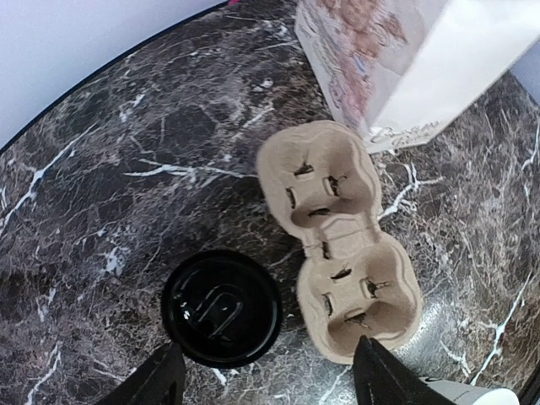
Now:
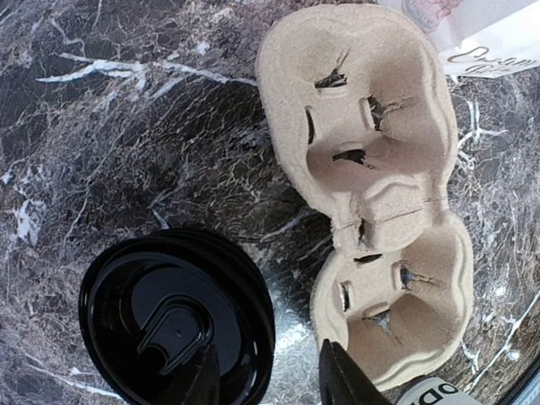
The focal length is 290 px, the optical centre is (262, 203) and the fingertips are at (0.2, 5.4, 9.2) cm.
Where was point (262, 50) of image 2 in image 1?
[259, 156]
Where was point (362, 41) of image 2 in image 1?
[314, 144]
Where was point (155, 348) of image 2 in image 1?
[208, 320]
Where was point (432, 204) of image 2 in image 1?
[370, 230]
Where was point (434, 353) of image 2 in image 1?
[398, 333]
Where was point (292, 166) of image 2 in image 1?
[277, 214]
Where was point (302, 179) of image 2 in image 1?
[283, 220]
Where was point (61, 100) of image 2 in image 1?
[142, 187]
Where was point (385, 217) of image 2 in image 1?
[333, 237]
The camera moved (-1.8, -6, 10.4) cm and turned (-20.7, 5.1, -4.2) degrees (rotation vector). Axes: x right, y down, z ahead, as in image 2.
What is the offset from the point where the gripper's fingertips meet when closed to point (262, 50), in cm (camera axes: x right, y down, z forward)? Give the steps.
In image 1: (259, 156)
Lens distortion: large, but it has little effect on this depth
With the camera's turn undone = (259, 156) rotated by (20.7, -5.1, 4.2) degrees = (239, 35)
Parallax in x = 239 - 262 = -23 px
Pixels from centre = 239 - 262 = -23 px
Depth = (focal length · move right - pixels from centre · move ahead) / parallax = (290 · (-1.8) - (-23) · 10.4) / (-23) = (-522 - (-239.2)) / (-23) = -282.8 / (-23) = 12.3 cm
Right of the camera ≈ 0.0 cm
Down from the camera ≈ -7.2 cm
Offset = (right, down, depth) - fingertips = (0.0, -7.2, 12.3) - (0.2, 5.4, 9.2) = (-0.2, -12.6, 3.1) cm
Between the fingers? no
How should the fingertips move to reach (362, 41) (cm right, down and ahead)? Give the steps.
In image 1: (314, 144)
Lens distortion: too large to triangulate
Depth by eye ≈ 12.9 cm
Right of the camera ≈ 5.2 cm
Down from the camera ≈ -8.4 cm
Offset = (right, down, depth) - fingertips = (5.2, -8.4, 12.9) - (0.2, 5.4, 9.2) = (5.0, -13.8, 3.7) cm
Between the fingers? no
